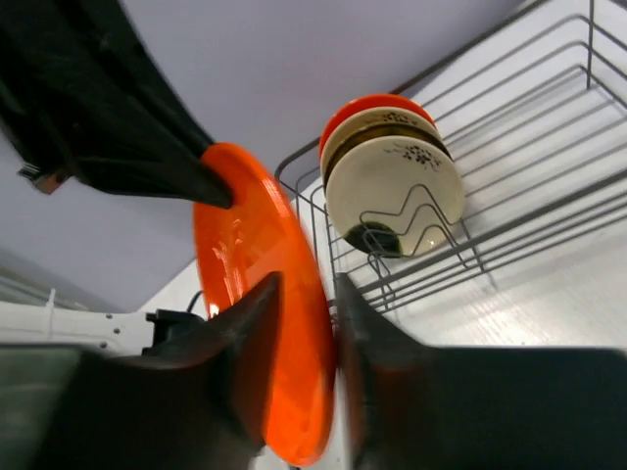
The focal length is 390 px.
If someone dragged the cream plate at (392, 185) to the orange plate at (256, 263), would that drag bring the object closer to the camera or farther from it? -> Closer.
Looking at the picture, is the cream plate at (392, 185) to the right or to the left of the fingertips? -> Right.
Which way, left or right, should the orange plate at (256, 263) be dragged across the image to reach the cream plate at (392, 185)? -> Right.
